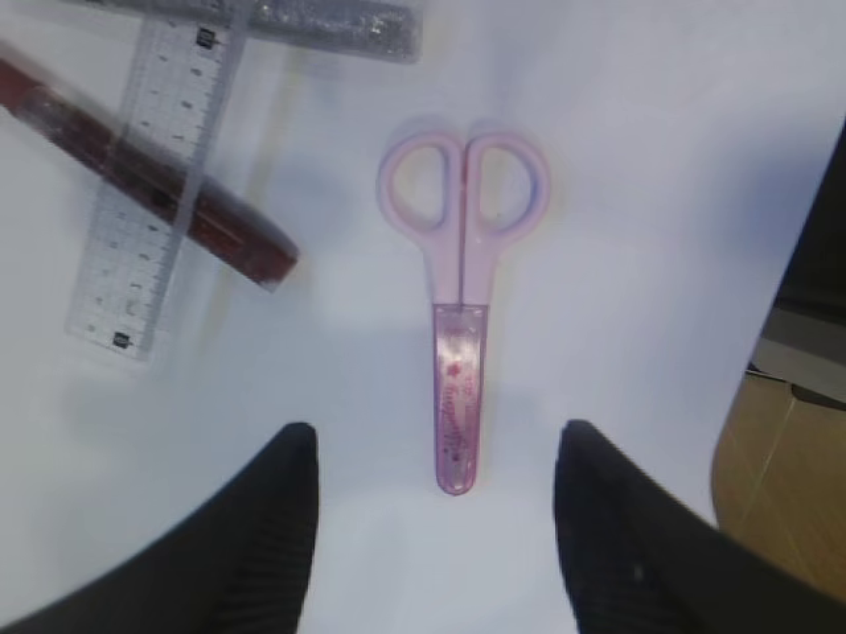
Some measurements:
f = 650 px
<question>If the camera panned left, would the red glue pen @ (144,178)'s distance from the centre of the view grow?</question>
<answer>no</answer>
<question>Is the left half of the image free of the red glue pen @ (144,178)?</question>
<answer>no</answer>
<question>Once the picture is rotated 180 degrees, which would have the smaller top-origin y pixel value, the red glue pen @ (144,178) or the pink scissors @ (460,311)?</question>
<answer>the pink scissors</answer>
